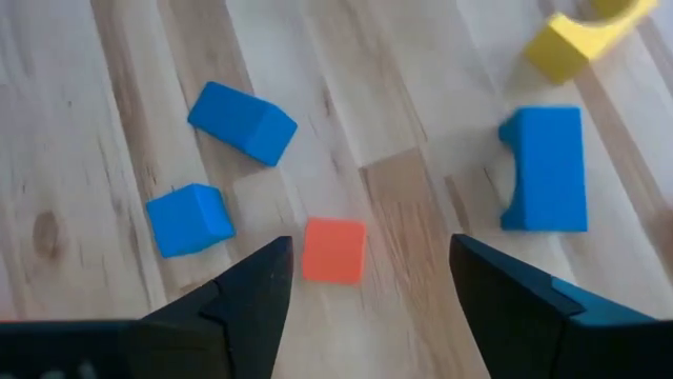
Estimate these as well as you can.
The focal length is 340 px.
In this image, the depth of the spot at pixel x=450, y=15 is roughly 20.6 cm.
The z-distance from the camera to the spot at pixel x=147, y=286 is 20.4 cm.
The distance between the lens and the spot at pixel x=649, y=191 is 18.8 cm.
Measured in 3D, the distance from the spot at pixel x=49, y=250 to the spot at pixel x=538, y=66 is 31.6 cm.
